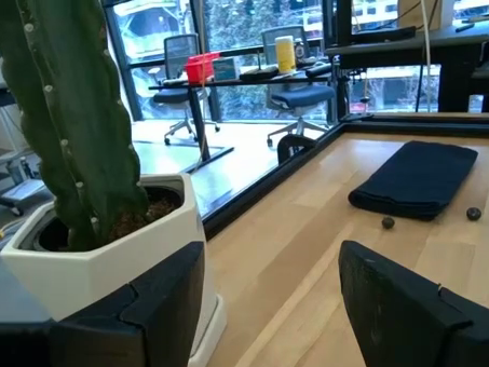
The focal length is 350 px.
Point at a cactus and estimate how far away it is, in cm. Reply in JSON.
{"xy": [46, 32], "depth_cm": 19.2}
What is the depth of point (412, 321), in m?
0.067
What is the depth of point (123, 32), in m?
4.039
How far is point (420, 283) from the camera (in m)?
0.075
